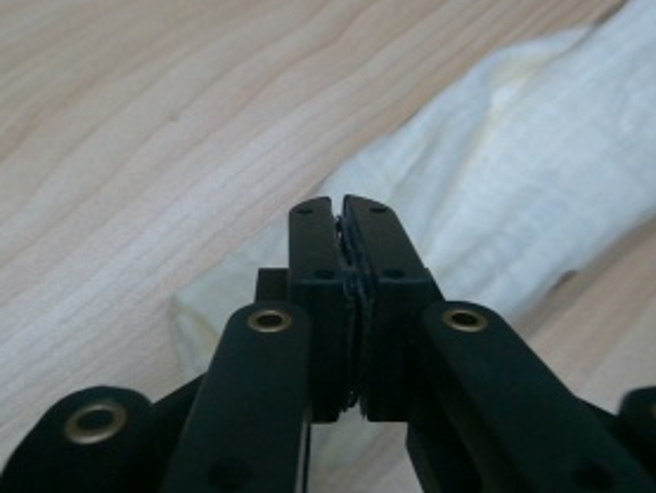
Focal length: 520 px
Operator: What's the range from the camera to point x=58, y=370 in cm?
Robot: It's about 13.4 centimetres away.
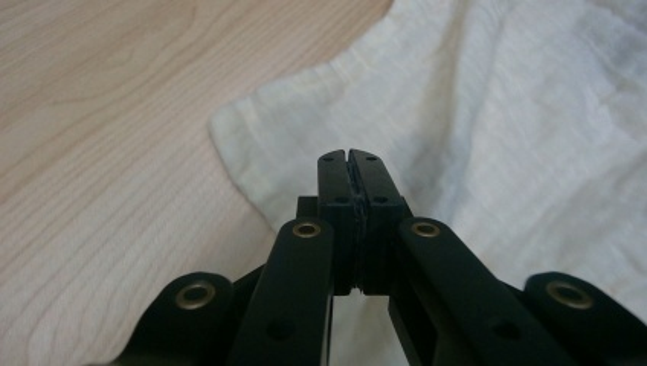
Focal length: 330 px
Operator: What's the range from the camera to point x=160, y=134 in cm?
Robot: It's about 14.0 centimetres away.
